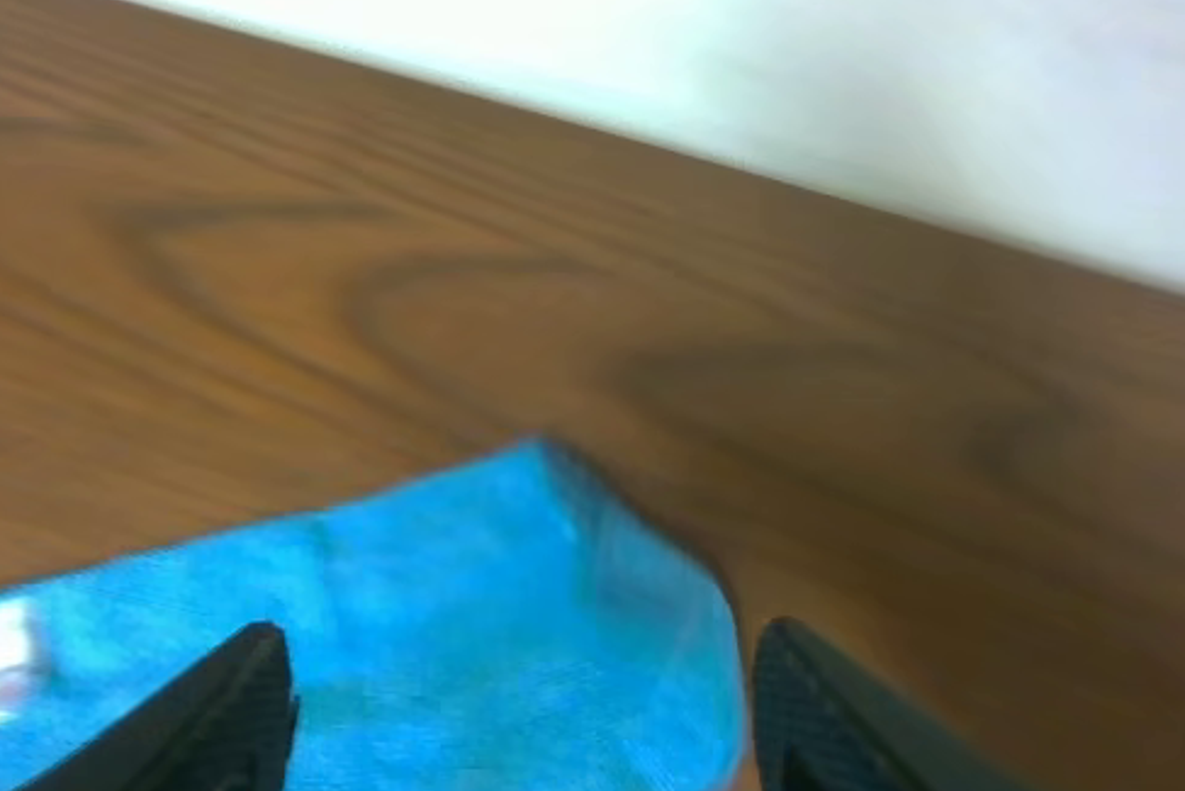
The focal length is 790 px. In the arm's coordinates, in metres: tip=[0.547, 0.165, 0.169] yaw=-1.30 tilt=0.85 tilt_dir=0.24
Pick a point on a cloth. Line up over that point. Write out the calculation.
Cloth: at (509, 631)
Going straight down, the gripper lands at: (495, 722)
Error right in the picture: about 0.004 m
Error up in the picture: about 0.028 m
Picture right, in the arm's axes = (cos(yaw), sin(yaw)) = (cos(-1.30), sin(-1.30)) = (0.267, -0.964)
Picture up, in the arm's axes = (-sin(yaw), cos(yaw)) = (0.964, 0.267)
Move = error right * picture right + error up * picture up = 0.004 * (0.267, -0.964) + 0.028 * (0.964, 0.267) = (0.028, 0.004) m
Goal = tip + move = (0.547, 0.165) + (0.028, 0.004) = (0.575, 0.169) m
Distance to move = sqrt(0.028^2 + 0.004^2) = 0.028 m
Lined up to begin with (within 0.02 m)? 0.028 >= 0.02, so no
